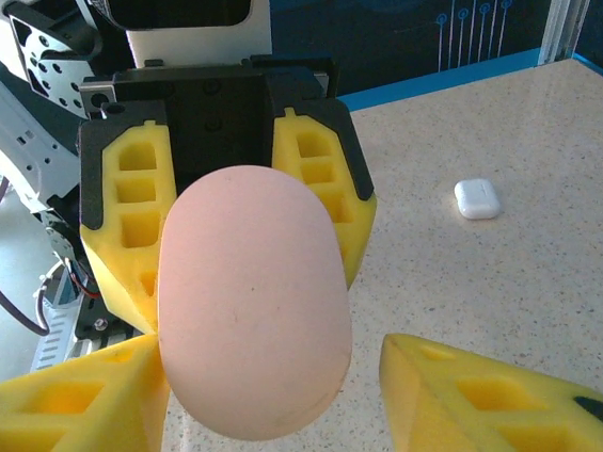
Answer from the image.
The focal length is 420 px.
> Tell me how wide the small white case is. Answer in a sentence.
The small white case is approximately 4.7 centimeters in width.
